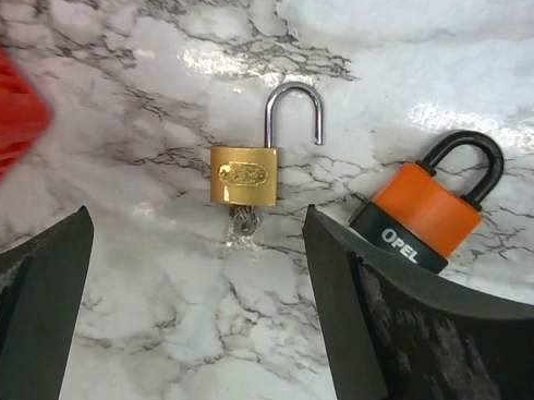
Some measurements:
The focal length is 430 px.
<question>Pick the orange padlock at pixel column 415, row 218 as your reference: is the brass padlock at pixel column 244, row 171 to the left or to the right in the frame?
A: left
B: right</question>
<answer>A</answer>
<question>Does pushing the gripper 4.5 centimeters ahead make its fingertips undershoot the brass padlock at pixel column 244, row 171?
A: Yes
B: No</question>
<answer>A</answer>
